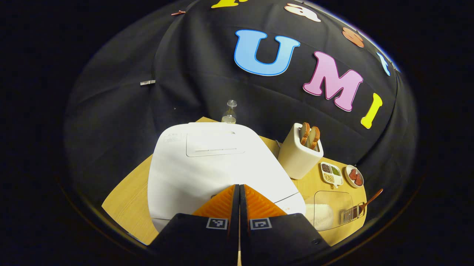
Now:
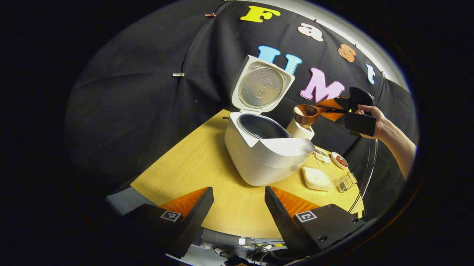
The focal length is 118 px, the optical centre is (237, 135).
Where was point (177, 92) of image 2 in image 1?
[150, 103]
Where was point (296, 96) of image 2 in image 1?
[298, 92]
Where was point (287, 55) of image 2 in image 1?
[277, 37]
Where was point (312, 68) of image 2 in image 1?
[317, 52]
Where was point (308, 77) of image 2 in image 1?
[313, 64]
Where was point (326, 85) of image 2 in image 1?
[339, 76]
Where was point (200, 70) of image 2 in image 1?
[172, 72]
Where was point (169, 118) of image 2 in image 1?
[149, 130]
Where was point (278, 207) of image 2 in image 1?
on the gripper
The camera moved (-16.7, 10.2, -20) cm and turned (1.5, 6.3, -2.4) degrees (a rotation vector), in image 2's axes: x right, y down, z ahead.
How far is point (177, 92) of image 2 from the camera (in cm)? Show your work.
In image 1: (150, 103)
Lens distortion: too large to triangulate
Depth by eye ≈ 75.2 cm
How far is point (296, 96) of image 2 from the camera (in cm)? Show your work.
In image 1: (298, 92)
Lens distortion: too large to triangulate
Depth by eye ≈ 74.1 cm
